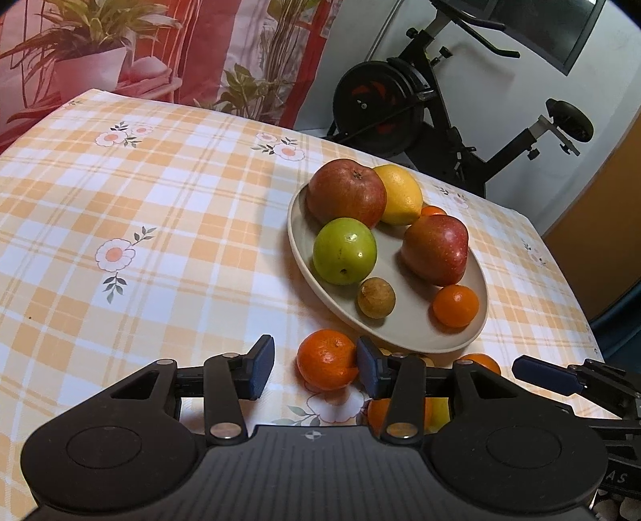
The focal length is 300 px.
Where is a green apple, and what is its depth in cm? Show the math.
Pixel: (344, 250)
Edge pixels: (344, 217), (344, 285)
Span in the image = 285 − 217 = 68 px
Actual span ≈ 4.7 cm
Distance from the camera = focal length × actual span / span in the image = 300 × 4.7 / 68 = 20.7 cm
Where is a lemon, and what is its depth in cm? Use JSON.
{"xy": [400, 194], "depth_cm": 25.8}
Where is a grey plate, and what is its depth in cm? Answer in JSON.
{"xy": [405, 325], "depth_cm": 22.1}
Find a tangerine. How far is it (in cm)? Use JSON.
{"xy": [327, 358], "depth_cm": 15.6}
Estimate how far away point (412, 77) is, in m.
0.986
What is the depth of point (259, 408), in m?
0.154
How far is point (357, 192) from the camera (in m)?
0.220
